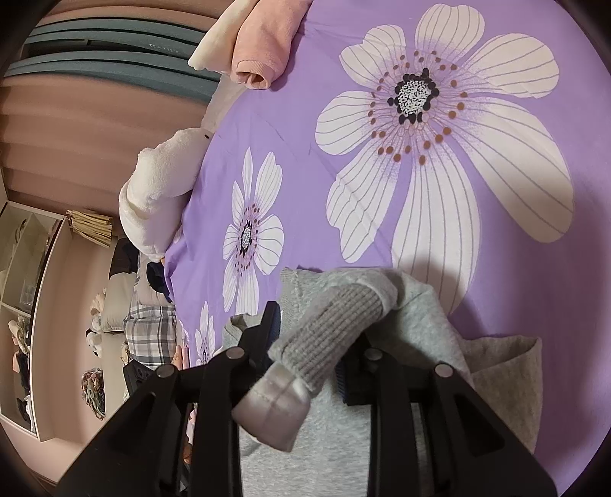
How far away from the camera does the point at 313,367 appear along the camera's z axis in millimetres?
72

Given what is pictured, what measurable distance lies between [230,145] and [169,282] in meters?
0.520

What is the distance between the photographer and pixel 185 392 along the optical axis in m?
0.066

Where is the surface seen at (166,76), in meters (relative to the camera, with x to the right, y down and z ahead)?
(-0.679, -0.839, 0.742)

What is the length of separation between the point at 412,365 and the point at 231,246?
1.200 ft

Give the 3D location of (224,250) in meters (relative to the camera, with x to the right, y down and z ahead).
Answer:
(-0.158, 0.002, 0.432)

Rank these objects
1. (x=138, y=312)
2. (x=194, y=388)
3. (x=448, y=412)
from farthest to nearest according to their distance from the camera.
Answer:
(x=138, y=312), (x=194, y=388), (x=448, y=412)

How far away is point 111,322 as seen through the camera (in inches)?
41.69

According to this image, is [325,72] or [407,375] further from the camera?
[325,72]

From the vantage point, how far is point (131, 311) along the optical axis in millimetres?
1017

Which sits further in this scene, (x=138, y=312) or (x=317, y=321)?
(x=138, y=312)

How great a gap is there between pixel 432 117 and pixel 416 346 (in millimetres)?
133

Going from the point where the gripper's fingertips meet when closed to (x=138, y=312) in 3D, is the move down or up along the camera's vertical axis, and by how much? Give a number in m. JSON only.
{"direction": "down", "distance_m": 0.307}

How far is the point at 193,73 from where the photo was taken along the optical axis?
2.584ft

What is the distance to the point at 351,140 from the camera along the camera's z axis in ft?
0.594

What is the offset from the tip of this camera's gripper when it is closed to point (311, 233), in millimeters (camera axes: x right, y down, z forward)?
(4, -51, 79)

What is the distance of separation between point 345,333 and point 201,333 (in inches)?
21.71

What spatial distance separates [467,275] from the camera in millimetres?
93

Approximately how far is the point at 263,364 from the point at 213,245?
0.450 meters

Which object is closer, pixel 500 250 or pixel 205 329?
pixel 500 250

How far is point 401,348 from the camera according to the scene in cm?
9.1

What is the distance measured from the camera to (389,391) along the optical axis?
0.061 m

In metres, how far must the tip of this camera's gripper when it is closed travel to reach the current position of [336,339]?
0.052

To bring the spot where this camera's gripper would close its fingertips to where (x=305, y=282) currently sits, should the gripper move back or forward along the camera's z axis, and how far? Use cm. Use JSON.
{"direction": "forward", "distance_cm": 5.1}

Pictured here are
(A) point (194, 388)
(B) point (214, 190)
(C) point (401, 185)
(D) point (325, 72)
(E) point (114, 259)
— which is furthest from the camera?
(E) point (114, 259)

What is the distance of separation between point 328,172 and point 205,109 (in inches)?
47.52

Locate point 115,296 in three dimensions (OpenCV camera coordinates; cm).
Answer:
(-124.2, 30.1, 112.5)
